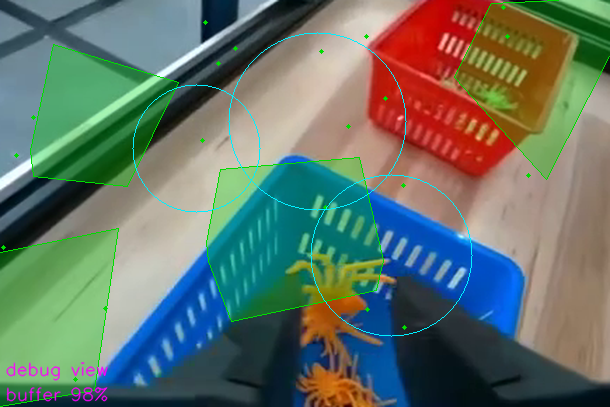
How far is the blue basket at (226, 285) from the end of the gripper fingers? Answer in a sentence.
Measured from the fingertips, the blue basket at (226, 285) is 3.4 inches away.

